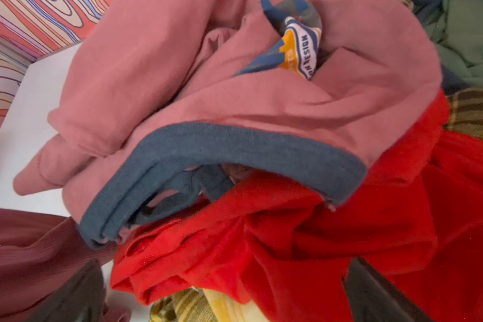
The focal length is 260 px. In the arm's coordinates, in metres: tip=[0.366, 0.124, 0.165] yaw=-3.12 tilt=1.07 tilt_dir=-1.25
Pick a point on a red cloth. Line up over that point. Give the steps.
Red cloth: pixel (451, 220)
Where the gripper would land: (264, 275)
Gap right in the picture ≈ 0.091 m
Gap up in the picture ≈ 0.022 m
Picture right, in the arm's axes = (cos(yaw), sin(yaw)) = (cos(-3.12), sin(-3.12)) = (-1.000, -0.022)
Picture up, in the arm's axes = (-sin(yaw), cos(yaw)) = (0.022, -1.000)
Move = gap right × picture right + gap up × picture up = 0.091 × (-1.000, -0.022) + 0.022 × (0.022, -1.000) = (-0.091, -0.024) m
Goal = tip + move = (0.366, 0.124) + (-0.091, -0.024) = (0.275, 0.100) m
Distance to move = √((-0.091)² + (-0.024)²) = 0.094 m
Already lined up (within 0.02 m)? 0.094 ≥ 0.02, so no
